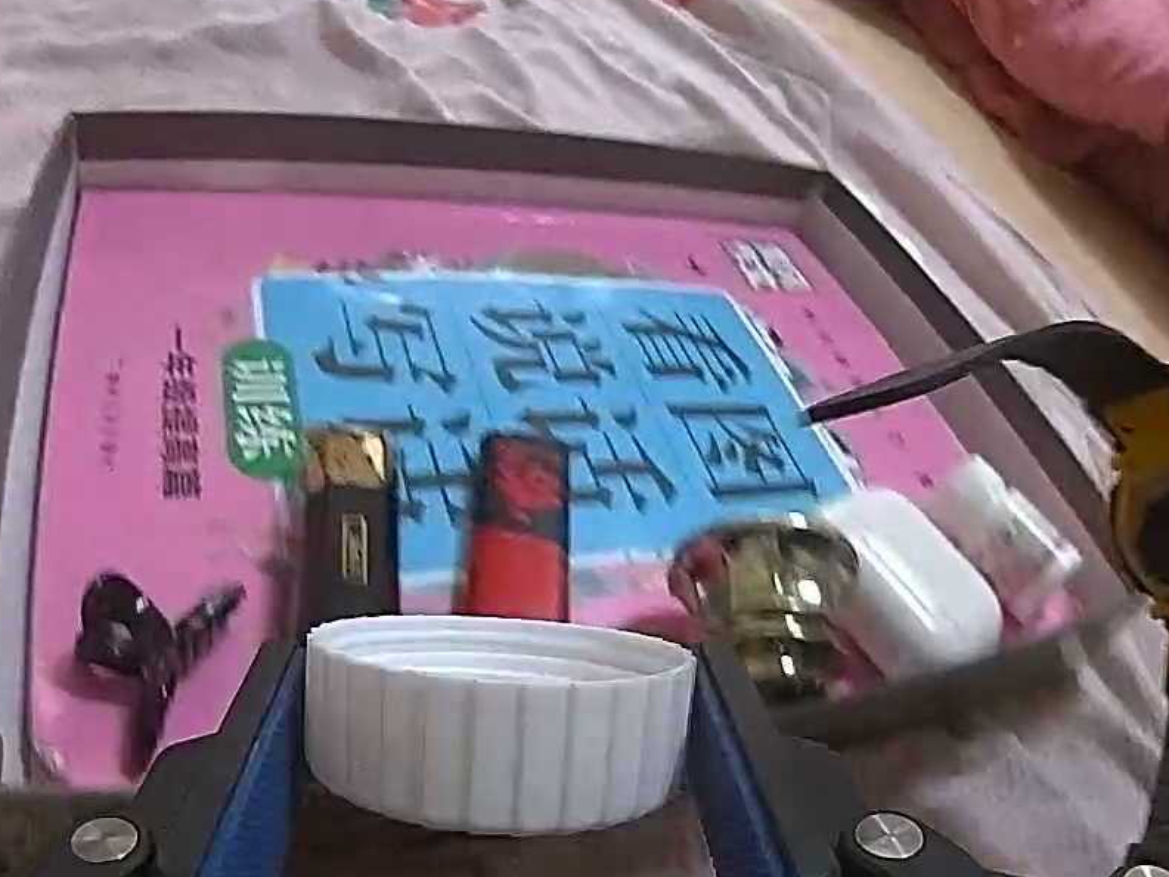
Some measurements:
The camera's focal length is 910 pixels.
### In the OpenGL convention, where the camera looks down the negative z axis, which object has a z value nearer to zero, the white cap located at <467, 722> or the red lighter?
the white cap

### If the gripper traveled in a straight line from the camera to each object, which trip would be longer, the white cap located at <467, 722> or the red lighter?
the red lighter

